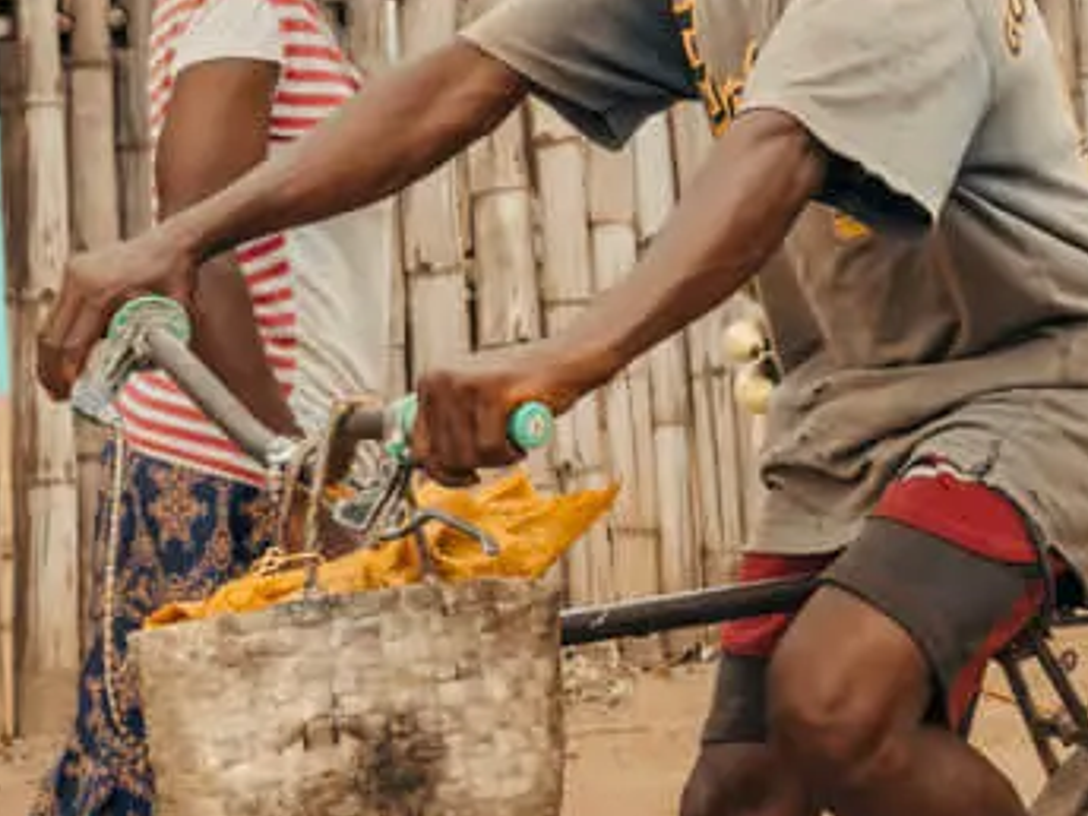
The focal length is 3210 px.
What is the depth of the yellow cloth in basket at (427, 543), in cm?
263.5
